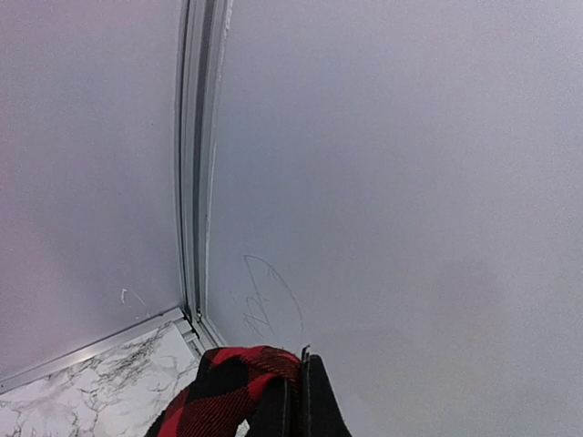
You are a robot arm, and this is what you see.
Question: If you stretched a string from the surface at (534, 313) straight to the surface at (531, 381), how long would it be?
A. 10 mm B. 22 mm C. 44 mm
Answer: C

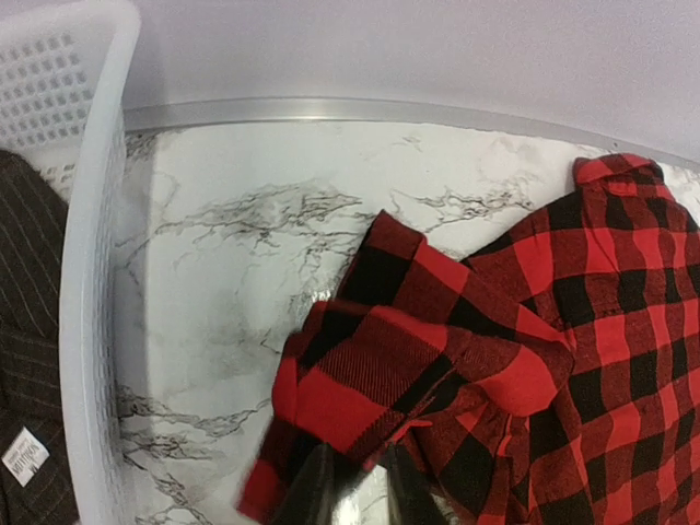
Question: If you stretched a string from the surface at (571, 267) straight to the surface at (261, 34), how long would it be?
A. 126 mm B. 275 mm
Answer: B

